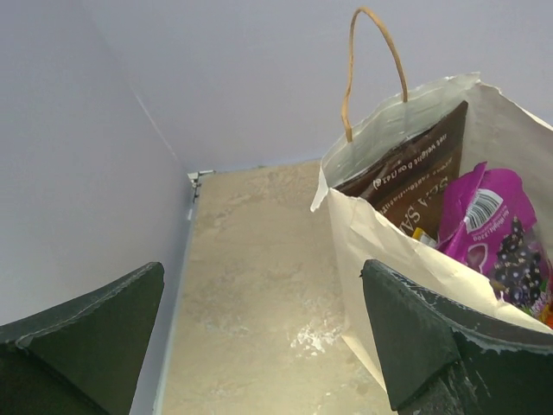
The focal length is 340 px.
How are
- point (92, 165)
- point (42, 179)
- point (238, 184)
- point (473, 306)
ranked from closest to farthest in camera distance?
point (473, 306)
point (42, 179)
point (92, 165)
point (238, 184)

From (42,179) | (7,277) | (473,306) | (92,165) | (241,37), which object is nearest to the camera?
(473,306)

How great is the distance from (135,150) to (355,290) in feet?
1.389

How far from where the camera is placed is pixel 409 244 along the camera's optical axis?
0.232 metres

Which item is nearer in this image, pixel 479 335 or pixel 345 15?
pixel 479 335

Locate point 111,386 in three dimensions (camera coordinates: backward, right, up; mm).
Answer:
(-100, -51, -53)

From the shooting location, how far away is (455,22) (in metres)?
0.472

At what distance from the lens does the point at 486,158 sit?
0.365m

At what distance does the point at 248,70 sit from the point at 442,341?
532mm

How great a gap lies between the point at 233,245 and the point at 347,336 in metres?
0.249

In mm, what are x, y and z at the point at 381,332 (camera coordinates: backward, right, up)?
(-123, 37, -45)

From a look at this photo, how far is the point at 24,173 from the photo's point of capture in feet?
1.152

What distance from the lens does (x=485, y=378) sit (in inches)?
2.45

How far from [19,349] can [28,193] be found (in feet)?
1.195

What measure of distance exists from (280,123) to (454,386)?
58.3 cm

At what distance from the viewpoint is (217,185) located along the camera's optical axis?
0.693 metres

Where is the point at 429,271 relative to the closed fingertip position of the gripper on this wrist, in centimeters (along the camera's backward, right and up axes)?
(-8.0, 11.0, -1.7)

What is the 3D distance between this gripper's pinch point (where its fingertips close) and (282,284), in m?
0.400

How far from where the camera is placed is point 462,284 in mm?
214

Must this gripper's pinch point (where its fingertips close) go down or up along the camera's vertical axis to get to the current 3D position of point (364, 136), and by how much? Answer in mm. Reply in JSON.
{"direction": "up", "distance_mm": 95}

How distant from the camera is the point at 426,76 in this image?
0.539 metres

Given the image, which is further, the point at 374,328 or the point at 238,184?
the point at 238,184

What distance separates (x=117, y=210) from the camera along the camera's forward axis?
49.2cm

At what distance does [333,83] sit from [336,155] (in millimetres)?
301

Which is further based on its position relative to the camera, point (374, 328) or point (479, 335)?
point (374, 328)

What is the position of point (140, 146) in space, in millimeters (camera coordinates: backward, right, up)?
(-569, -239, 109)

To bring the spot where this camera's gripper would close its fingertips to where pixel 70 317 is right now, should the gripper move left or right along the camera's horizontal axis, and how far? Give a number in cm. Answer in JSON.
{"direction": "left", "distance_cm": 4.5}
